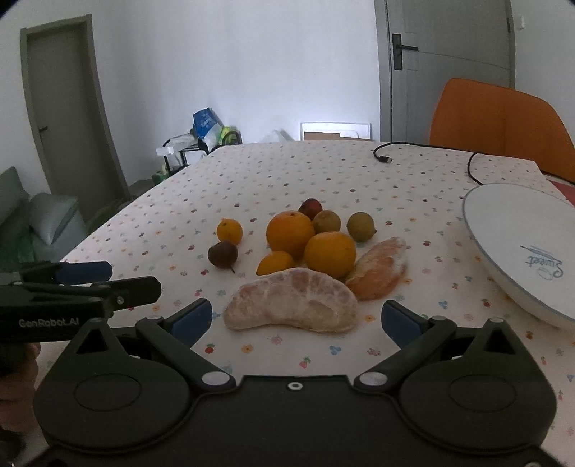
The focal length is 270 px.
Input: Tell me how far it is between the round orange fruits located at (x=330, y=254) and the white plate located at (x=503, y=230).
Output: Roughly 18.6 centimeters.
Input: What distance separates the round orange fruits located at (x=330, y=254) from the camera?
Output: Around 18.8 centimeters.
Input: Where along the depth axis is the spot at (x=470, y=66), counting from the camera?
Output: Roughly 108.0 centimeters from the viewpoint.
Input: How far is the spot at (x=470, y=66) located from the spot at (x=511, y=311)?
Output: approx 165.7 centimeters
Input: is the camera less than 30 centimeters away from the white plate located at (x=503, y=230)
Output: Yes
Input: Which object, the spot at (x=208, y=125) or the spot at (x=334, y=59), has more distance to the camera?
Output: It would be the spot at (x=208, y=125).
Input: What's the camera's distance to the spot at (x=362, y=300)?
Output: Maybe 18.1 centimeters.
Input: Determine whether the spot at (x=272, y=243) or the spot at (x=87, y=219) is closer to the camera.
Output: The spot at (x=272, y=243) is nearer.
